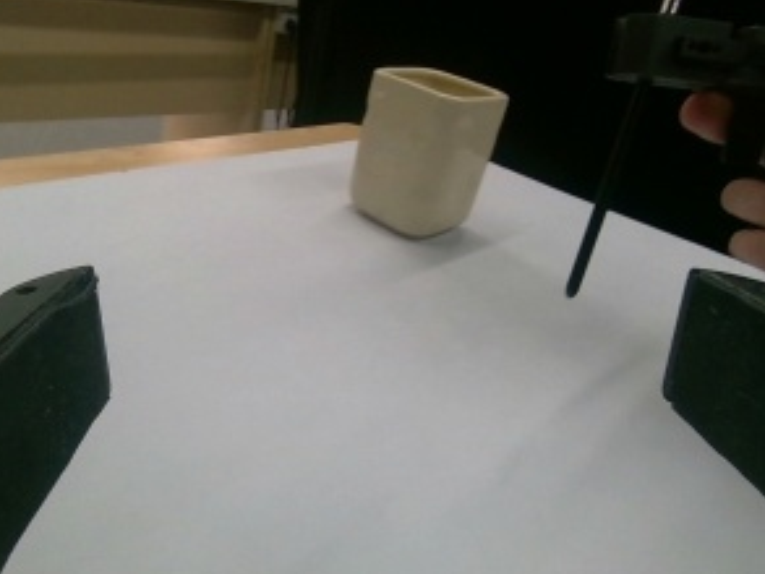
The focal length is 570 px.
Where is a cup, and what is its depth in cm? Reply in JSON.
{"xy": [432, 121], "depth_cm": 38.3}
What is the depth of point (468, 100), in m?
0.38
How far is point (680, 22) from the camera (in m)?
0.21
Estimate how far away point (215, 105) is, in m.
1.83
